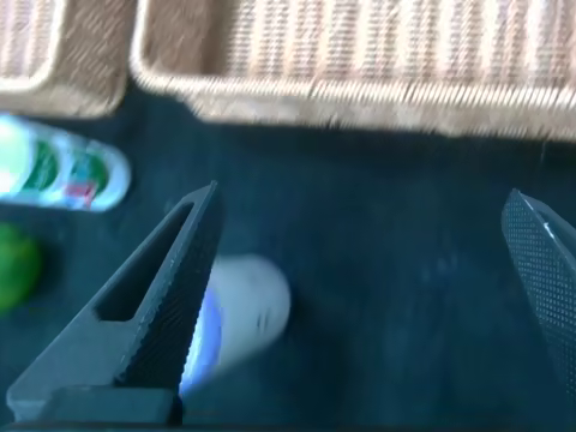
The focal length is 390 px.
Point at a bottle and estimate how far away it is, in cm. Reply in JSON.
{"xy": [28, 163], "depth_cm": 25.1}
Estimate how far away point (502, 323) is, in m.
0.247
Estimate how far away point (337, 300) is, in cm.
27.8
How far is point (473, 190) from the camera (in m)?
0.257
